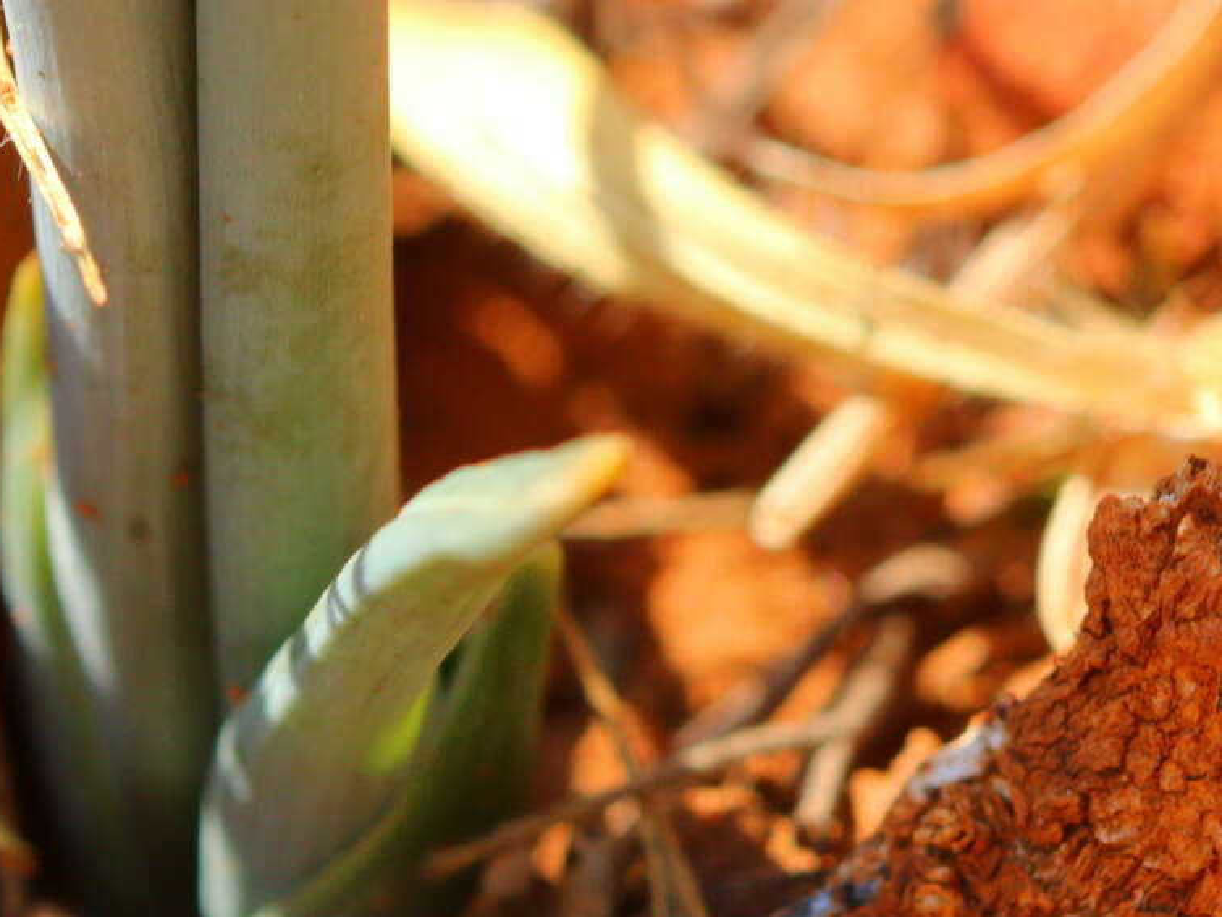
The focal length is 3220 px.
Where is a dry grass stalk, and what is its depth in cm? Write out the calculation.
Location: (700, 220)
Edge pixels: (390, 67), (1164, 418)
Size in pixels = √((1164 - 390)² + (418 - 67)²) = 850 px
True size ≈ 4.3 cm
Depth = focal length · true size / size in pixels = 3220 · 4.3 / 850 = 16.3 cm
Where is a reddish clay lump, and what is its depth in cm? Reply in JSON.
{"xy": [1082, 825], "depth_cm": 12.9}
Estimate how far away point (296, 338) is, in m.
0.135
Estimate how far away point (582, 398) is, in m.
0.192
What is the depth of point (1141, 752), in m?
0.127
